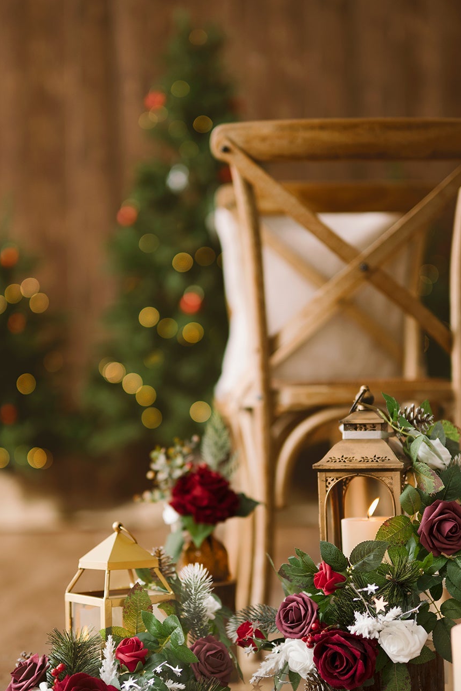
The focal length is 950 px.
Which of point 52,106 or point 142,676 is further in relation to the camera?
point 52,106

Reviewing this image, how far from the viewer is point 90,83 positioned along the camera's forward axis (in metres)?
4.25

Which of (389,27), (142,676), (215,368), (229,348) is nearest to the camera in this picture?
(142,676)

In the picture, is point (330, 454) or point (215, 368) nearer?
point (330, 454)

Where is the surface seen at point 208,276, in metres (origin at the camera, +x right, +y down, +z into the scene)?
(-0.08, -0.27, 3.68)

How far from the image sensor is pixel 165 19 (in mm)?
4294

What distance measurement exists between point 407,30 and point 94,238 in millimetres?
1692

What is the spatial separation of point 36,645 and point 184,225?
7.42 feet

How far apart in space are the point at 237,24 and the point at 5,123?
3.70 ft

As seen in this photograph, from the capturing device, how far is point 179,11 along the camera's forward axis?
13.3 feet

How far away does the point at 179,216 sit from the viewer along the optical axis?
12.2ft

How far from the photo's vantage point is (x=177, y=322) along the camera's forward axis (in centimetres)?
367

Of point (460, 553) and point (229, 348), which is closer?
point (460, 553)

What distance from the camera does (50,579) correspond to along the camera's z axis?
2522 mm

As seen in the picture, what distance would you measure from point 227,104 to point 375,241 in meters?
2.18

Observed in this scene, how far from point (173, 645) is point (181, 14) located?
10.5 ft

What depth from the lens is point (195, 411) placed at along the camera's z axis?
3677mm

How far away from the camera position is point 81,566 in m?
1.27

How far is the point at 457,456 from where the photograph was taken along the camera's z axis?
127 centimetres

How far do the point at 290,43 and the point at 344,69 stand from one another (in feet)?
0.88

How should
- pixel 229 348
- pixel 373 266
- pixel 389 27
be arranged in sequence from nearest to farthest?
pixel 373 266, pixel 229 348, pixel 389 27

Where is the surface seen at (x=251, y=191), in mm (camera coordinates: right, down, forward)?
(37, -270, 1678)

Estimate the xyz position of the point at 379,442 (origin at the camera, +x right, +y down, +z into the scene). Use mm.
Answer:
(204, 133, 1293)
